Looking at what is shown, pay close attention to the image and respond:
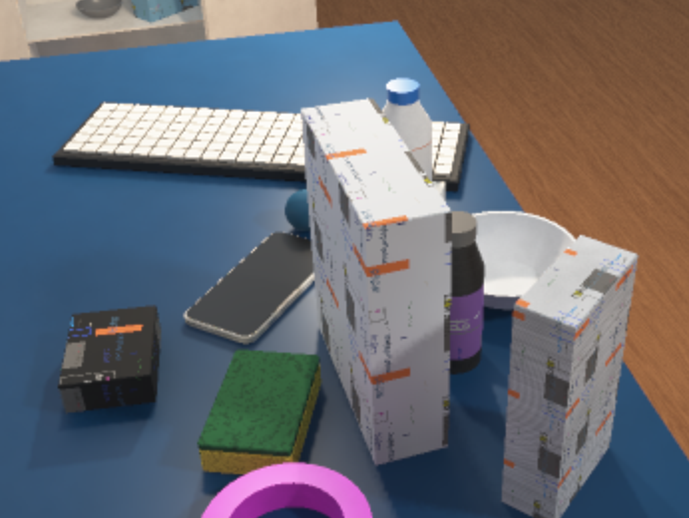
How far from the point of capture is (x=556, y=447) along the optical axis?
23.36 inches

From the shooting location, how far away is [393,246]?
58.5 cm

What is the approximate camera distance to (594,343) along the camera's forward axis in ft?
1.885

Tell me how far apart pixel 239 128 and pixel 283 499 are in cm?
53.0

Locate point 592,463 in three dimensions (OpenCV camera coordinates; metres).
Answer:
(0.173, 0.143, 0.664)

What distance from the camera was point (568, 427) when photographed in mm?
587

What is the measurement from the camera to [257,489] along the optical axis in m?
0.647

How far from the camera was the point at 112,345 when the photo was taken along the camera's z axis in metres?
0.770

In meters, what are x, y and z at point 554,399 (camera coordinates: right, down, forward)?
(0.126, 0.085, 0.574)

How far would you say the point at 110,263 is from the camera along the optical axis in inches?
35.90

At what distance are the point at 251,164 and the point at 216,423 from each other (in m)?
0.394

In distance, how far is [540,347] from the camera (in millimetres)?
560

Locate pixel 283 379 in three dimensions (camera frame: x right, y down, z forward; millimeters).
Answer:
(-45, 90, 727)

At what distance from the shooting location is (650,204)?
2.293 meters

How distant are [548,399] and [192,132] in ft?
2.047

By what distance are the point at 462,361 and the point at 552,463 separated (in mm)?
165

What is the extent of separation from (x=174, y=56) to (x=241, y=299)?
0.561 metres
